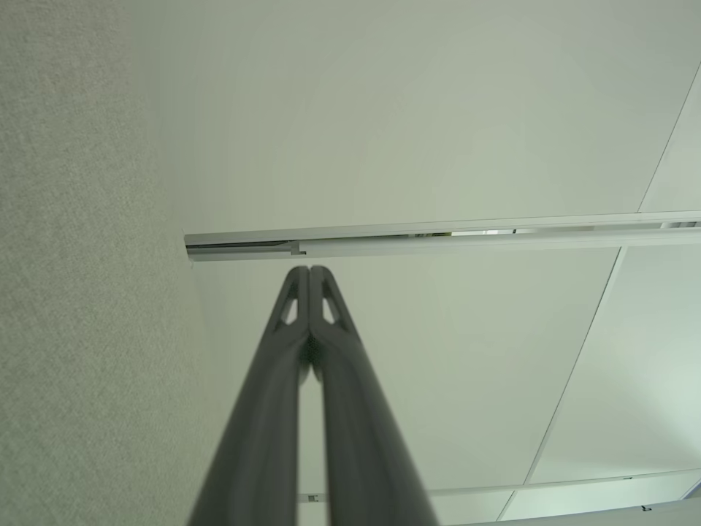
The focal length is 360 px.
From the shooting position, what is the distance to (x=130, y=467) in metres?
0.235

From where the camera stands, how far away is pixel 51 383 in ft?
0.566

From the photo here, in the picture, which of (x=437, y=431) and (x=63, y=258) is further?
(x=437, y=431)

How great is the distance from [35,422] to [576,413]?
52.02 inches

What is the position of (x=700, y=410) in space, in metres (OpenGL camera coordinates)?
(1.092, -0.459, -1.129)

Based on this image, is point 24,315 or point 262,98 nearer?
point 24,315

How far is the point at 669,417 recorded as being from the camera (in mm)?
1145

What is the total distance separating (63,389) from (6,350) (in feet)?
0.150

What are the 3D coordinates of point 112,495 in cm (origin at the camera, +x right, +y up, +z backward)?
(-15.8, -15.5, -21.2)

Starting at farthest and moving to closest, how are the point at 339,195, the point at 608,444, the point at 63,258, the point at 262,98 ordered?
the point at 608,444, the point at 339,195, the point at 262,98, the point at 63,258

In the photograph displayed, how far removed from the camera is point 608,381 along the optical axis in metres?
1.053

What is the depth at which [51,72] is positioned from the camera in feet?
0.630

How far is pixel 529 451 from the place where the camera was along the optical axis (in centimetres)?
117.5

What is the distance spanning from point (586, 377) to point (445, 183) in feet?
2.374

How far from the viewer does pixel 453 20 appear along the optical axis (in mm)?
655

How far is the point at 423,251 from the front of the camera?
86.4cm

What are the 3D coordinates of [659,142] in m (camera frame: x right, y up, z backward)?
(0.618, 0.242, -0.751)

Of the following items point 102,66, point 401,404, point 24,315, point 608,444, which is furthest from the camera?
point 608,444

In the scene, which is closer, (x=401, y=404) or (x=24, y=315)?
(x=24, y=315)

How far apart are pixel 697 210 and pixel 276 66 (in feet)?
3.049

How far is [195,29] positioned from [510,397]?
116.5 cm

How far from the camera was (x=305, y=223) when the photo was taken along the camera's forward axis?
0.789 meters

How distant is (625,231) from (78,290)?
102.2 centimetres
